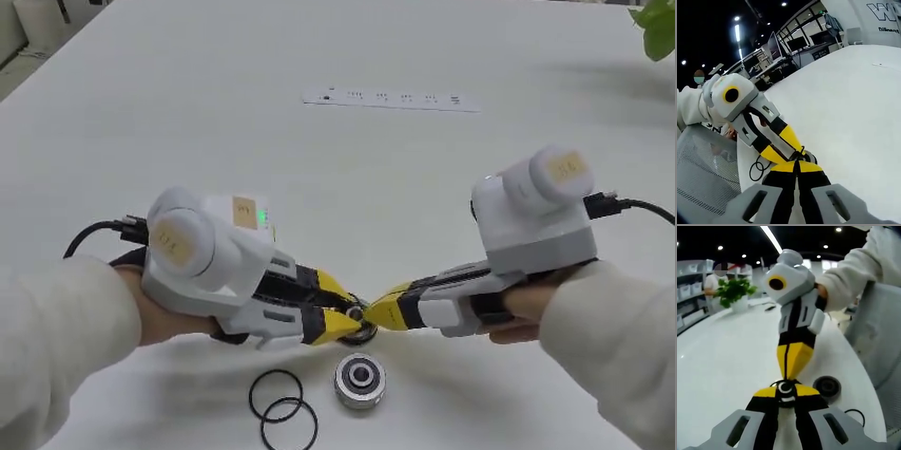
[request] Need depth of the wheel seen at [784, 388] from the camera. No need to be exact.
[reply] About 0.12 meters
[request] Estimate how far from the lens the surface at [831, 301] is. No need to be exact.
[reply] About 0.18 meters
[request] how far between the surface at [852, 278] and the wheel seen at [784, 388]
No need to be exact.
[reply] About 0.28 meters
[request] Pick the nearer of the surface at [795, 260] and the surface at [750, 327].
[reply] The surface at [795, 260]
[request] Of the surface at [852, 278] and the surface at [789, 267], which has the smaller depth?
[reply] The surface at [789, 267]
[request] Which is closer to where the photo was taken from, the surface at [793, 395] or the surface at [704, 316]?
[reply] The surface at [793, 395]
